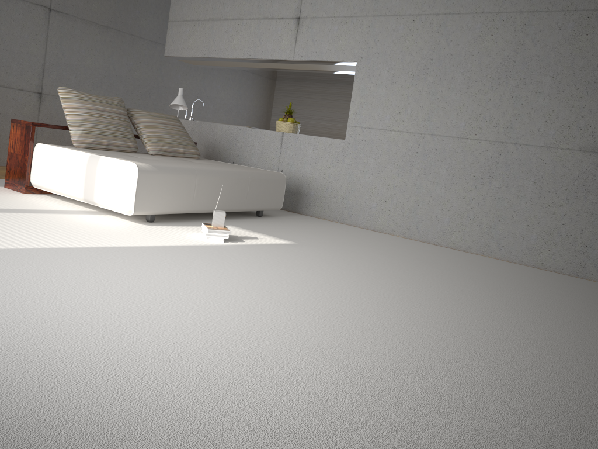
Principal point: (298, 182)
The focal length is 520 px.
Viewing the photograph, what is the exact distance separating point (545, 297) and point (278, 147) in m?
3.92

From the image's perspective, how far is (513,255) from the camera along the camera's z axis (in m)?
5.19

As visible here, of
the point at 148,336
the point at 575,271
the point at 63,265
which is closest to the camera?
the point at 148,336

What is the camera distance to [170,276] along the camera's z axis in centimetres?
296

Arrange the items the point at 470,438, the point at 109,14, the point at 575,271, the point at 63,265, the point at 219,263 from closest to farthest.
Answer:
the point at 470,438, the point at 63,265, the point at 219,263, the point at 575,271, the point at 109,14

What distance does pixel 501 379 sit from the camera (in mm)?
2149

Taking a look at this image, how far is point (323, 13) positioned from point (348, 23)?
1.33ft

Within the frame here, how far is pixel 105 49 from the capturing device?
8280mm

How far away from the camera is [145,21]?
882cm

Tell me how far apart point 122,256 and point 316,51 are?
163 inches

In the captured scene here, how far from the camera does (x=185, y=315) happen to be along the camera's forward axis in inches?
93.2

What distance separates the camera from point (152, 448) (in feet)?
4.45

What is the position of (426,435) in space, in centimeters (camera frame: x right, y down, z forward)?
(40, 79, 162)

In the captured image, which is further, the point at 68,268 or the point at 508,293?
the point at 508,293

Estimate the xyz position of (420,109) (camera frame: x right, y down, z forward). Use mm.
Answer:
(1361, -828, 5772)

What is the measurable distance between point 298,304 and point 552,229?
3315 mm

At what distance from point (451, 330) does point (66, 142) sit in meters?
6.99

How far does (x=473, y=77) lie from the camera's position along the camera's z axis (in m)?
5.46

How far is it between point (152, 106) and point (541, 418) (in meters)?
8.43

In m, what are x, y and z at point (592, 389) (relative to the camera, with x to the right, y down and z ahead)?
(1.24, 0.87, 2.19)

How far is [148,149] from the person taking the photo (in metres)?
5.82

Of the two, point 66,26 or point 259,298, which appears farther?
point 66,26

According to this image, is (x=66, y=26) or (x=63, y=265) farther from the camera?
(x=66, y=26)
